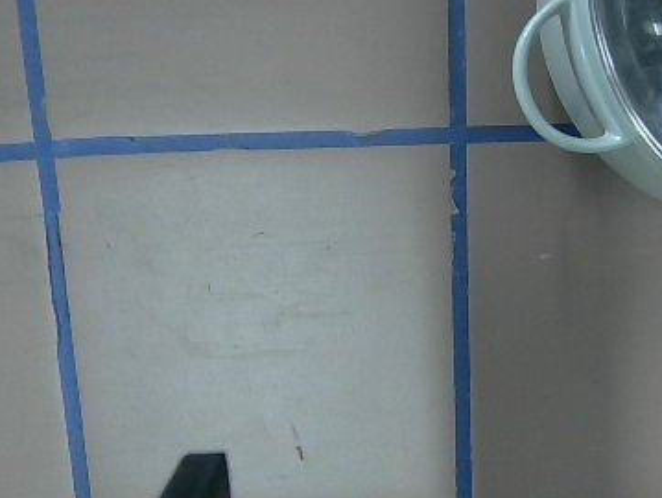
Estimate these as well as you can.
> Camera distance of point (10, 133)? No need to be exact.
about 0.52 metres
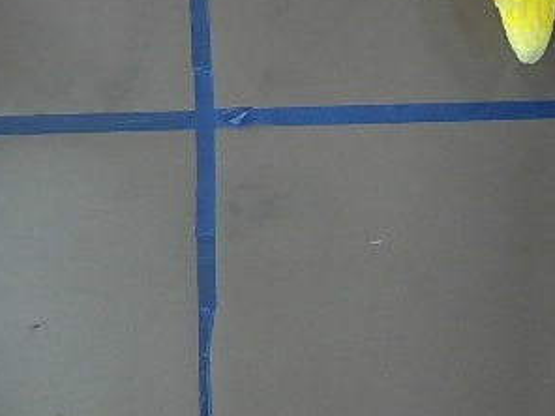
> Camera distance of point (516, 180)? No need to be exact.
about 0.47 metres
